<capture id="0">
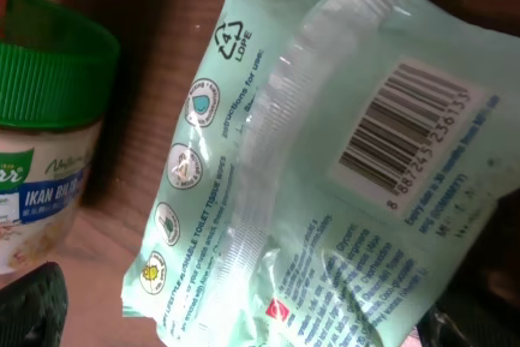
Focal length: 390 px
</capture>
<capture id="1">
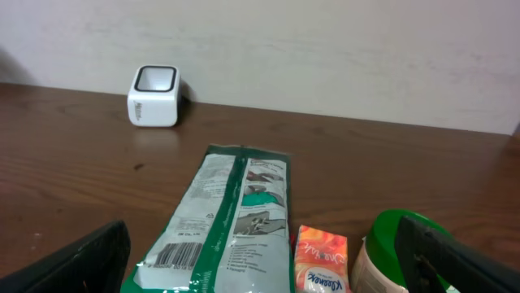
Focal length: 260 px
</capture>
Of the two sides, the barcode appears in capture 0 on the right.
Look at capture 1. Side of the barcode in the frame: left.
